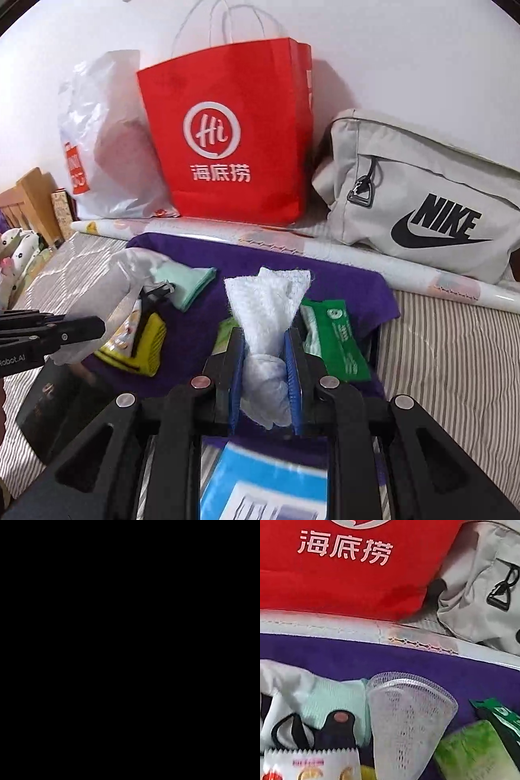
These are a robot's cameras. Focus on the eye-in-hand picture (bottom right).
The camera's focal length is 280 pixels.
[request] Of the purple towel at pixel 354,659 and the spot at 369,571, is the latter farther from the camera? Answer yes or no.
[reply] yes
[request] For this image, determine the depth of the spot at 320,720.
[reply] 19.0 centimeters
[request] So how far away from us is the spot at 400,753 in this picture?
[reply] 13.6 centimeters
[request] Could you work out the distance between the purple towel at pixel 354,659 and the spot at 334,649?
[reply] 2.1 centimeters
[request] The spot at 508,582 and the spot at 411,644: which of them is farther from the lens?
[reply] the spot at 508,582
